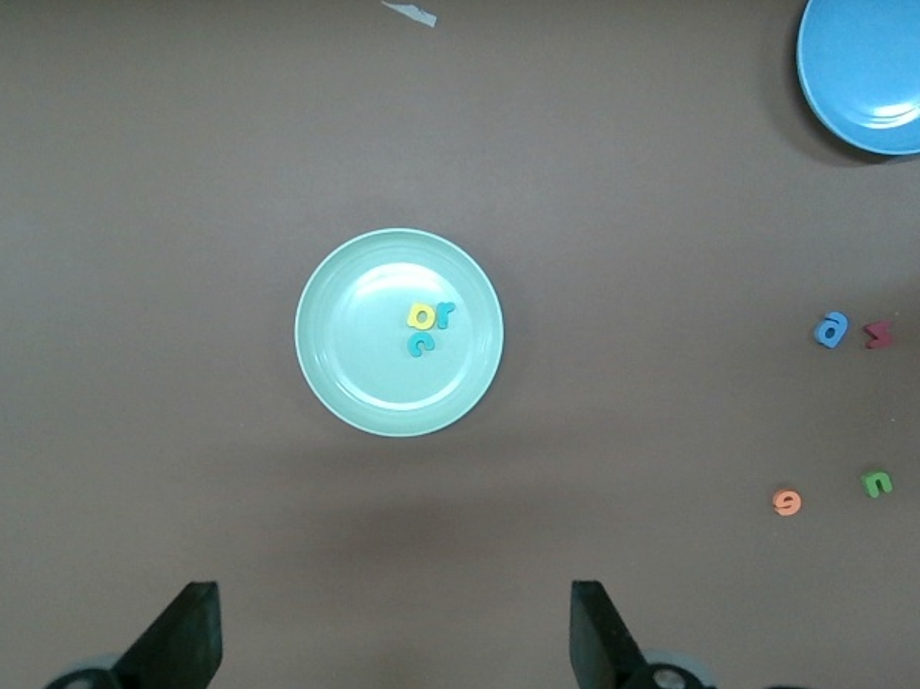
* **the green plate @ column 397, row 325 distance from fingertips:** 43 centimeters.
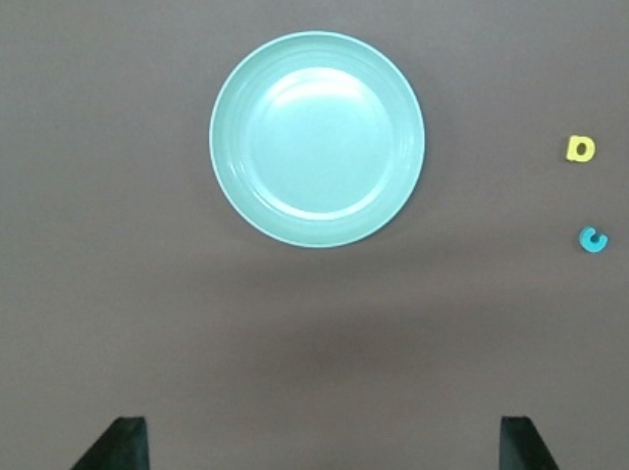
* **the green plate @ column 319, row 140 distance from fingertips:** 42 centimeters.
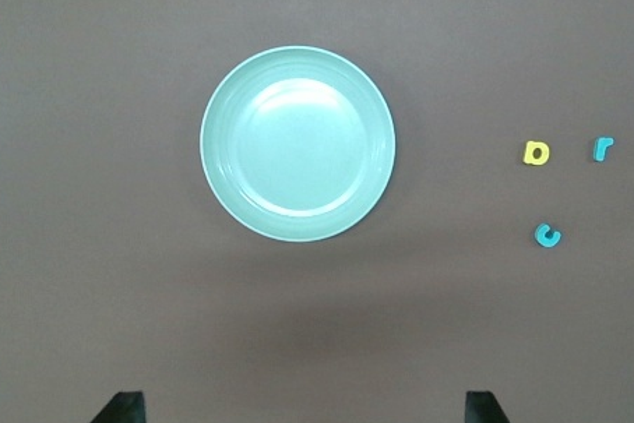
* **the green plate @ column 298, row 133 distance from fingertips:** 42 centimeters.
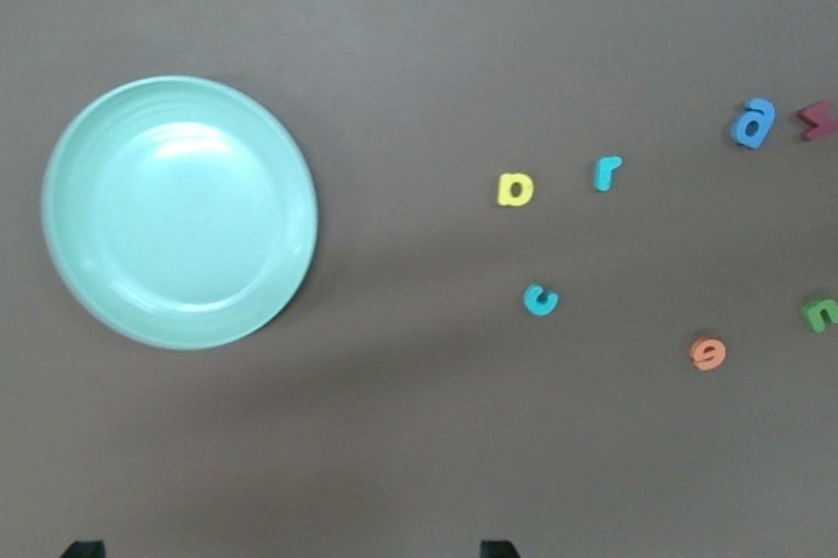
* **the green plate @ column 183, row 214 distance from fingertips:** 36 centimeters.
